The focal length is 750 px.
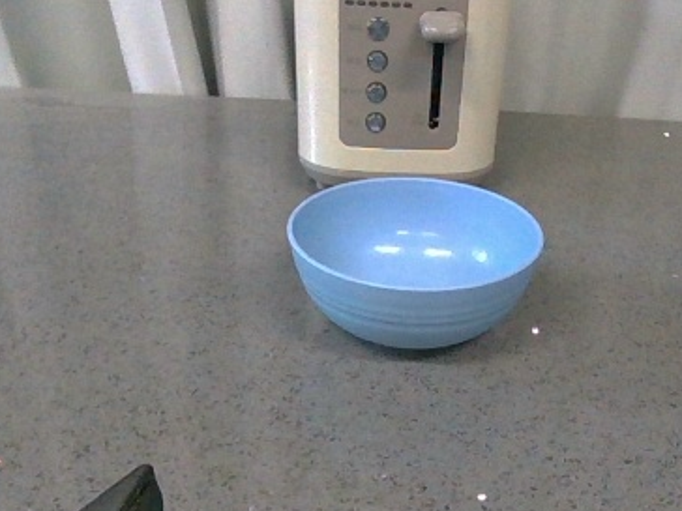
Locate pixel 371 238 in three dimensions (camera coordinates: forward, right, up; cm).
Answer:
(45.8, 1.9, 1.0)

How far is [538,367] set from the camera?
0.38 metres

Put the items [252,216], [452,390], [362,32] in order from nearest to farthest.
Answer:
[452,390]
[362,32]
[252,216]

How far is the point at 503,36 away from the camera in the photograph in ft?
1.73

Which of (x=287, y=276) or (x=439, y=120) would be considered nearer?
(x=287, y=276)

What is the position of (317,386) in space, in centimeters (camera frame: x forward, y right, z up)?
(37.1, -1.1, -6.6)

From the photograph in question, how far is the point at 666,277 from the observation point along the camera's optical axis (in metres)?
0.47

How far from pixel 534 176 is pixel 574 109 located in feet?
0.68

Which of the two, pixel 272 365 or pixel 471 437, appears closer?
pixel 471 437

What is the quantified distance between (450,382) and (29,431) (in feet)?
0.65

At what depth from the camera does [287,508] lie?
0.29 metres

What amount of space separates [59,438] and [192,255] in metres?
0.19

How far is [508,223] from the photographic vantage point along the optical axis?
1.404 feet

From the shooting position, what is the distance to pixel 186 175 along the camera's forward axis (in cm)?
63.9

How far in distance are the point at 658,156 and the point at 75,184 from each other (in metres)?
0.51

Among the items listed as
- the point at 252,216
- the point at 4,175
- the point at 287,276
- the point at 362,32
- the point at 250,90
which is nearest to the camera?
the point at 287,276

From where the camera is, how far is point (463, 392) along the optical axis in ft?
1.19

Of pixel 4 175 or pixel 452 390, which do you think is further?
pixel 4 175

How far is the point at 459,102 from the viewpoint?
0.53 meters

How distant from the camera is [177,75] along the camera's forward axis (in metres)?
0.82

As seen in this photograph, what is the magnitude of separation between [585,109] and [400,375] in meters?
0.53

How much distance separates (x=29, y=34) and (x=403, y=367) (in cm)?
65.7

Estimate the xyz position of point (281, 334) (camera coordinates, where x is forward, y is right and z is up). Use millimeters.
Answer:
(414, -32, -44)
